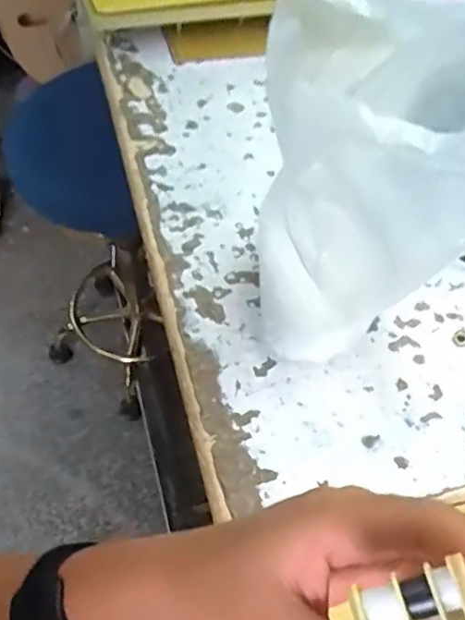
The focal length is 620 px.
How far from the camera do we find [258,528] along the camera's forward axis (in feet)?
0.698

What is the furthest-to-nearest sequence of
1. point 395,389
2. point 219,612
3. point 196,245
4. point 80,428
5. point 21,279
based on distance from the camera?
1. point 21,279
2. point 80,428
3. point 196,245
4. point 395,389
5. point 219,612

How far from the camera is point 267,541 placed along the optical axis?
0.680 ft

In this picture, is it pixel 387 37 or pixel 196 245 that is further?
pixel 196 245

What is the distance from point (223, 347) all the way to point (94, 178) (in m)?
0.503

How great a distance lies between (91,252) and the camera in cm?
157.5

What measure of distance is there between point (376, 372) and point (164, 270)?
8.18 inches

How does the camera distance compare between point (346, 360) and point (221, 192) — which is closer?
point (346, 360)

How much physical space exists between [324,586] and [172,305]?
1.226 ft

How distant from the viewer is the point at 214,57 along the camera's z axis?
819 millimetres

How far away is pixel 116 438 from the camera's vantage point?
132.9 centimetres

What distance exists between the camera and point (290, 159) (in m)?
0.460

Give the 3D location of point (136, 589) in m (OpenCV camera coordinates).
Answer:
(-0.039, 0.113, 0.236)

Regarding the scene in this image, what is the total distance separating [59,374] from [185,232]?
0.886 m

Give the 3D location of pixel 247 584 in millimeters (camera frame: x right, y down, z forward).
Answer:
(5, 95, 204)

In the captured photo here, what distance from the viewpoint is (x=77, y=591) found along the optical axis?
0.849ft

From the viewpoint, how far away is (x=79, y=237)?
1644 mm

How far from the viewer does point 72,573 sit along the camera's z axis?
0.880 ft

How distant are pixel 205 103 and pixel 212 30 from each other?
0.137 metres

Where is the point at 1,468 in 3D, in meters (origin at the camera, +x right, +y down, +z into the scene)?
(-0.498, 0.339, 1.289)

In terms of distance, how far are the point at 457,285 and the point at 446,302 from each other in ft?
0.087

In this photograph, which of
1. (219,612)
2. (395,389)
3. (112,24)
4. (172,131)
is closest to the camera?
(219,612)

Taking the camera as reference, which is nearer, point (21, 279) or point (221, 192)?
point (221, 192)
